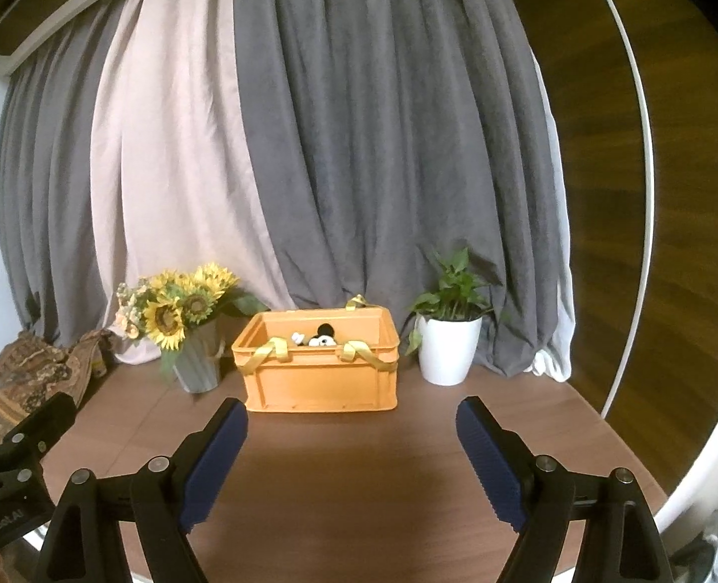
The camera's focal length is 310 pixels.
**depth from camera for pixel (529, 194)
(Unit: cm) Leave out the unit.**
52.8

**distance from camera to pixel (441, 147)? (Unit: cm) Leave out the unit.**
58.5

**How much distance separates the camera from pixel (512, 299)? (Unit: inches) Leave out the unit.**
24.6

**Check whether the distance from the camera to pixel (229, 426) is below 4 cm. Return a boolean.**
false

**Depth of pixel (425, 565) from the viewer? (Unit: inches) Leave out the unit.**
9.5

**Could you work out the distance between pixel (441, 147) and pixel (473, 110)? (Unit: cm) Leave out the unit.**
11.2

